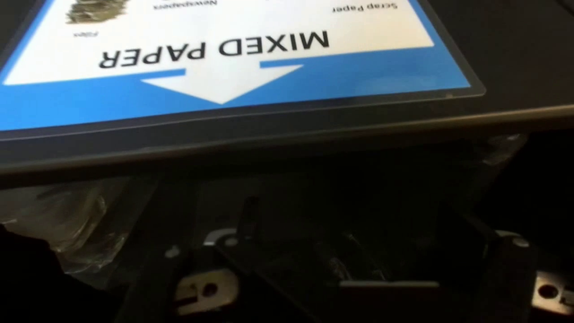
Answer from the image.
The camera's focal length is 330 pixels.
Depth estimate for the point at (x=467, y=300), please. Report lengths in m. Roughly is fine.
0.09
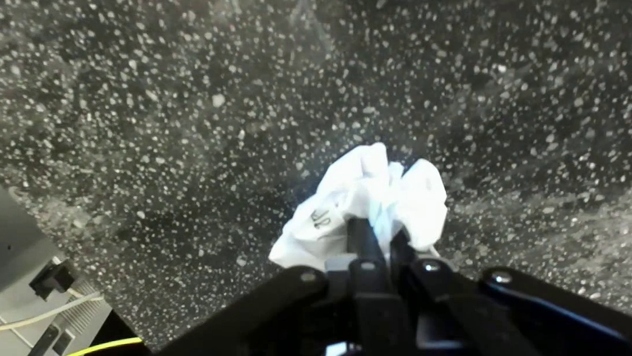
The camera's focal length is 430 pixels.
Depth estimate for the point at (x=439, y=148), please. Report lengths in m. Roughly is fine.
0.17
